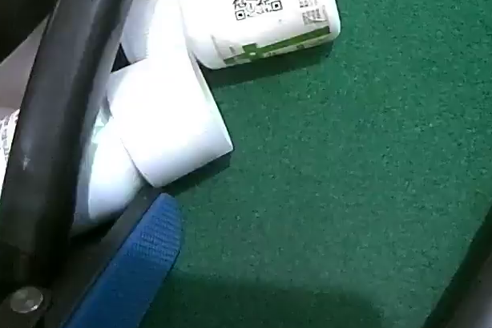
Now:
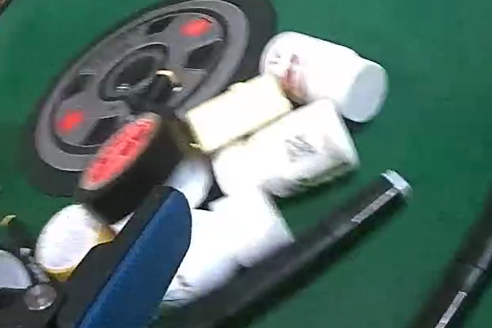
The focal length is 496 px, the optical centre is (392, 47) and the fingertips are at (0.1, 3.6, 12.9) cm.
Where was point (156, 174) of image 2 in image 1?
[10, 16]
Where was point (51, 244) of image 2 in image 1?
out of view
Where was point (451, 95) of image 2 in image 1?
out of view
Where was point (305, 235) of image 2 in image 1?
[247, 137]
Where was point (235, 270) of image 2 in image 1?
[138, 190]
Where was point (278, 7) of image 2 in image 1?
out of view
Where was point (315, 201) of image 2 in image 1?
[260, 80]
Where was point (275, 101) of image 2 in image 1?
out of view
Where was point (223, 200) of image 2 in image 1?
[131, 69]
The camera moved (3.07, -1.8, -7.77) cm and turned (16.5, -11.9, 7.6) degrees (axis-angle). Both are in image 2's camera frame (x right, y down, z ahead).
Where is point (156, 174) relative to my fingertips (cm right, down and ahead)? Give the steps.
Same point in image 1: (10, 16)
Lens distortion: too large to triangulate
Depth ≈ 18.4 cm
Right of the camera ≈ -9.7 cm
Down from the camera ≈ 5.3 cm
From the fingertips = (right, down, depth) - fingertips = (-9.7, 5.3, 18.4) - (0.1, 3.6, 12.9) = (-9.8, 1.7, 5.5) cm
Between the fingers? no
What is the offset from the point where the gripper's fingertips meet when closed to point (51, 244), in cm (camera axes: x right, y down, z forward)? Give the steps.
Same point in image 1: out of view, so can't triangulate
Depth ≈ 17.0 cm
Right of the camera ≈ -15.2 cm
Down from the camera ≈ 8.8 cm
From the fingertips = (right, down, depth) - fingertips = (-15.2, 8.8, 17.0) - (0.1, 3.6, 12.9) = (-15.3, 5.2, 4.1) cm
Between the fingers? no
